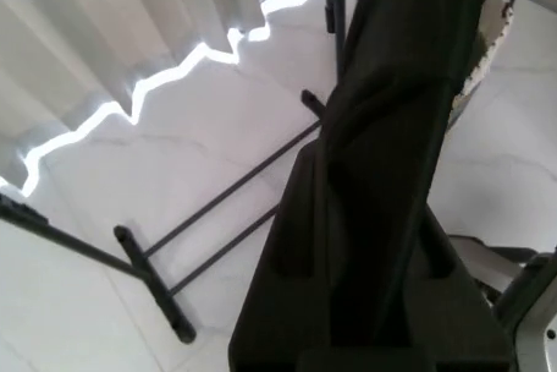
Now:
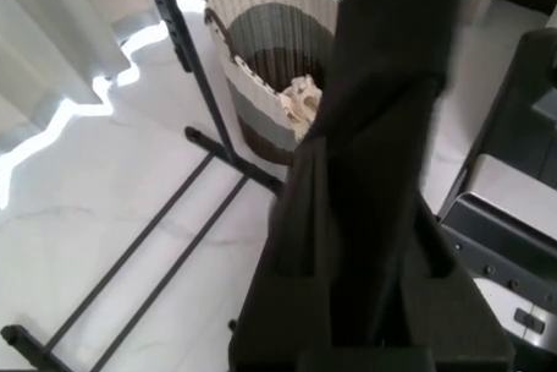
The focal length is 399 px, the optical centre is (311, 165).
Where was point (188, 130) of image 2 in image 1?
[305, 93]
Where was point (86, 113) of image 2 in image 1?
[215, 58]
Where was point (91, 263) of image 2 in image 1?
[194, 192]
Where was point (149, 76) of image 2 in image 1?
[278, 36]
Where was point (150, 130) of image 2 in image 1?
[270, 86]
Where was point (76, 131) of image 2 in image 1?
[204, 73]
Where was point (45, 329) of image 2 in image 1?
[147, 238]
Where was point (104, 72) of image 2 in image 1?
[240, 25]
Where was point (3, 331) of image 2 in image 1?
[115, 228]
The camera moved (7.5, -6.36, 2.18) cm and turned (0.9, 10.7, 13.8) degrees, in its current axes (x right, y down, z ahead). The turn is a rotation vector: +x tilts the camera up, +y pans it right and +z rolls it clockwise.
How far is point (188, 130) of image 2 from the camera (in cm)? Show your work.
Same point in image 1: (305, 93)
Lens distortion: small
Without the rotation = (305, 93) rotated by (-0.9, -10.7, -13.8) degrees = (213, 110)
Shift in x = 213 − 188 = 25 px
Pixels from centre = 213 − 311 = -98 px
Depth = (focal length × move right − pixels from centre × move ahead) / shift = (399 × 7.5 − (-98) × 2.18) / 25 = (2992.5 − (-213.64)) / 25 = 3206.14 / 25 = 128.2 cm
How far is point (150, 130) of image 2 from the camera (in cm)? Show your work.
Same point in image 1: (270, 86)
Lens distortion: small
Without the rotation = (270, 86) rotated by (-0.9, -10.7, -13.8) degrees = (175, 111)
Shift in x = 175 − 150 = 25 px
Pixels from centre = 175 − 311 = -136 px
Depth = (focal length × move right − pixels from centre × move ahead) / shift = (399 × 7.5 − (-136) × 2.18) / 25 = (2992.5 − (-296.48)) / 25 = 3288.98 / 25 = 131.6 cm
